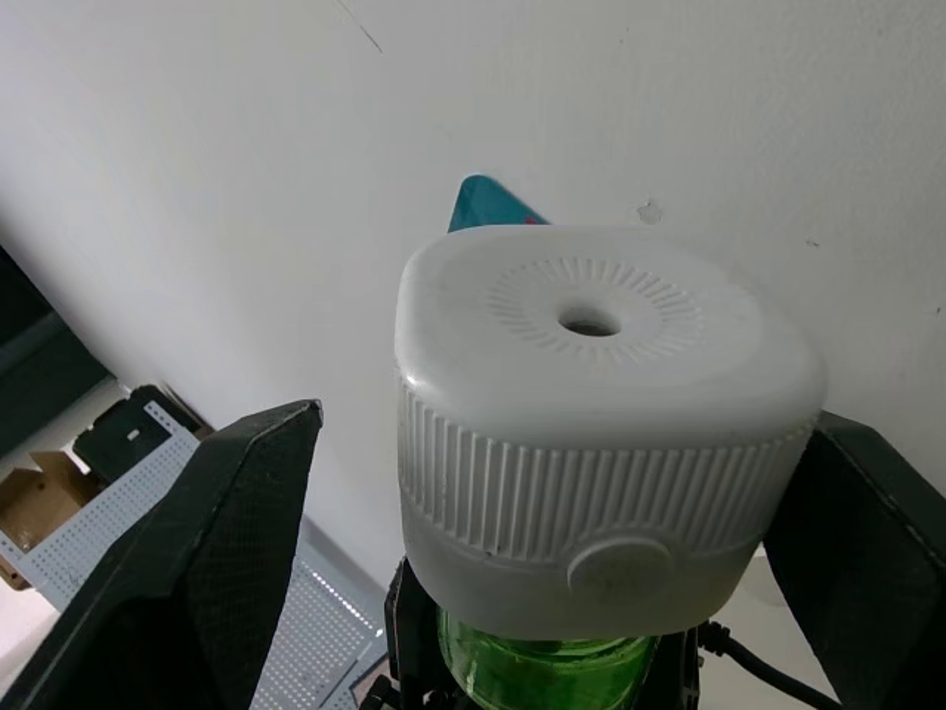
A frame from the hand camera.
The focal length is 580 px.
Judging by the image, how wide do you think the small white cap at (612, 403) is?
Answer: 5.0 centimeters
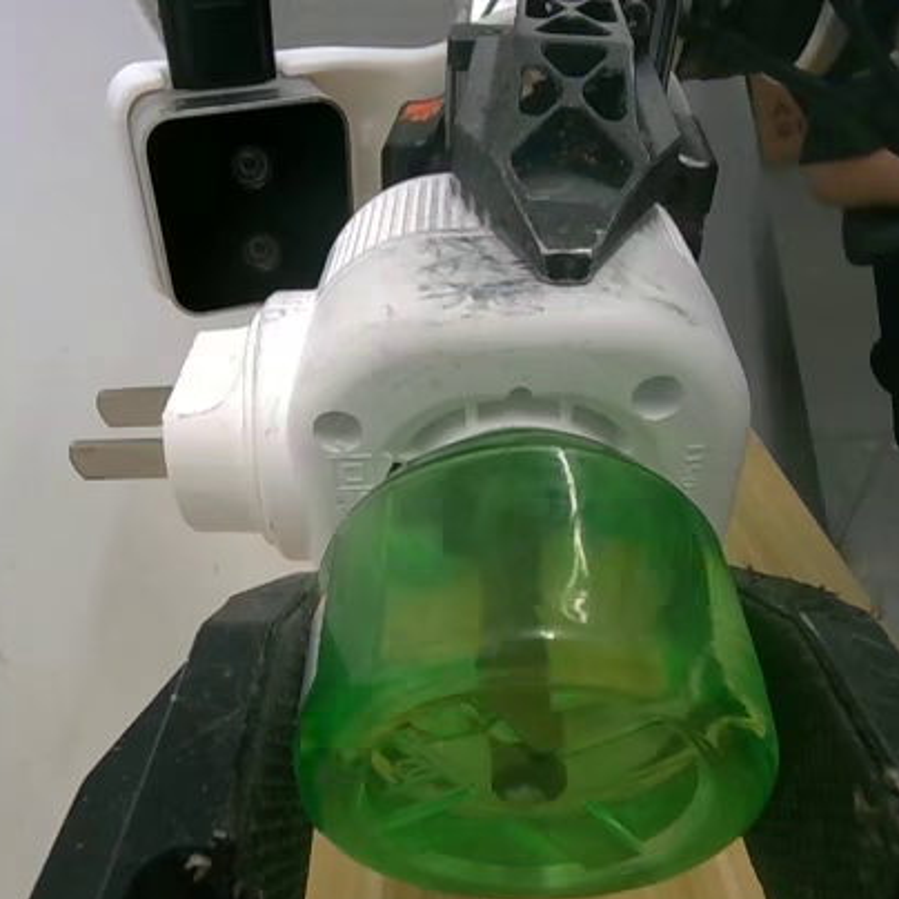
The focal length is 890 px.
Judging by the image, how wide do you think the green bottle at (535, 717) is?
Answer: 3.8 centimeters
